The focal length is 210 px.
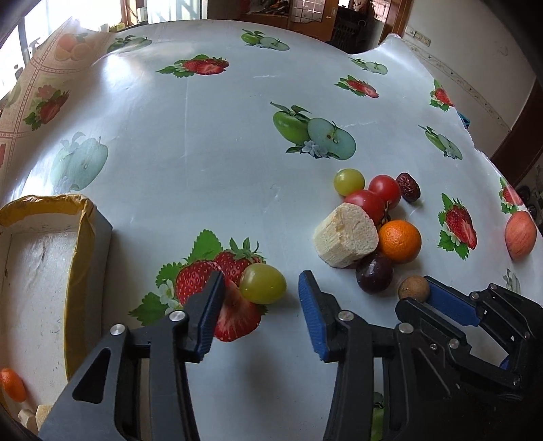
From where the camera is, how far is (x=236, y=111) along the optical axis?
18.3 cm

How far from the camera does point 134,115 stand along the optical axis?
0.166 metres

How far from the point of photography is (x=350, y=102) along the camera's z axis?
23.6 centimetres

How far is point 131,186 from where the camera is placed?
0.477 feet

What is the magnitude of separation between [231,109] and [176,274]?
0.522 ft

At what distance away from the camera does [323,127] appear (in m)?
0.199

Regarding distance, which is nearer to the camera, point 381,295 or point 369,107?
point 381,295

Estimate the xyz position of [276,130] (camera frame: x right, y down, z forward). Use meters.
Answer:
(0.014, -0.087, 0.182)

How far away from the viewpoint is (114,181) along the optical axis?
145 mm

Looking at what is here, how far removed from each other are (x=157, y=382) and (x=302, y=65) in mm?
385

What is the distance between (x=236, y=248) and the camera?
13.7 cm

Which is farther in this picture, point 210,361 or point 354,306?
point 354,306

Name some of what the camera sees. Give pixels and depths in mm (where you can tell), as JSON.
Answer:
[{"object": "pinkish apple", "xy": [520, 234]}, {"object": "green grape", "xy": [263, 283], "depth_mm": 110}, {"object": "small orange fruit", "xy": [13, 385]}, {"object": "fruit-print tablecloth", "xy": [204, 153], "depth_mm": 162}]

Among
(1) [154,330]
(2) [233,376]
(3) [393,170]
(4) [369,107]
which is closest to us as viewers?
(1) [154,330]

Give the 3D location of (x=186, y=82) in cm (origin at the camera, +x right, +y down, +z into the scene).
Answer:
(-8.6, -16.3, 19.0)

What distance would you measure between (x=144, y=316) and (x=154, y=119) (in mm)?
174

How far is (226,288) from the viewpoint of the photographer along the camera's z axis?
0.124 m

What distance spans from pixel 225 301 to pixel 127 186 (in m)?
0.121
